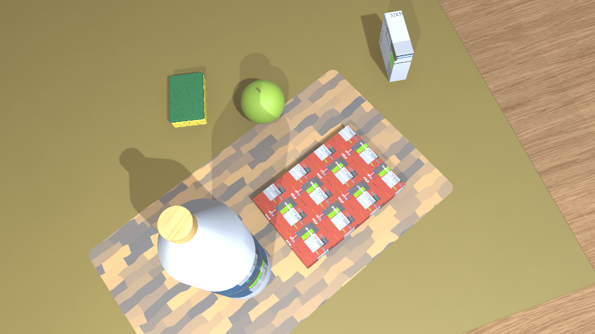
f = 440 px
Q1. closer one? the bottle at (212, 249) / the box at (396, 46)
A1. the bottle

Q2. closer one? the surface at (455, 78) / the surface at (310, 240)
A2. the surface at (310, 240)

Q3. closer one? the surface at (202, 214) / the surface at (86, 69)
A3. the surface at (202, 214)

